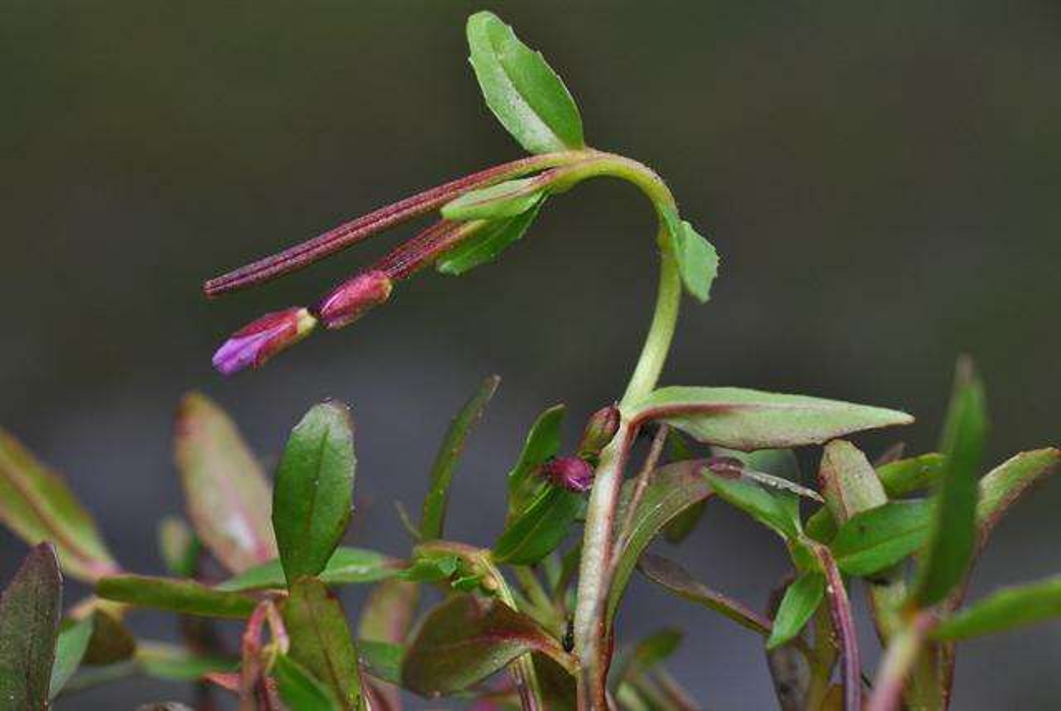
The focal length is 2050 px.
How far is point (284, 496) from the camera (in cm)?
10.3
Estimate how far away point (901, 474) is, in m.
0.107
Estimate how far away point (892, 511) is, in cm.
10.0
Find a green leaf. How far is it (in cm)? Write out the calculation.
Pixel: (758, 416)
Endpoints: (632, 410), (907, 423)
Apparent size = sqrt((907 - 632)**2 + (423 - 410)**2) = 275 px
Actual size ~ 1.4 cm
Distance from the camera = focal length * actual size / apparent size = 2050 * 1.4 / 275 = 10.4 cm
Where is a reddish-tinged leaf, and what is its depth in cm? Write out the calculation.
Pixel: (222, 486)
Endpoints: (191, 393), (251, 565)
Apparent size = sqrt((251 - 191)**2 + (565 - 393)**2) = 182 px
Actual size ~ 1.2 cm
Distance from the camera = focal length * actual size / apparent size = 2050 * 1.2 / 182 = 13.5 cm
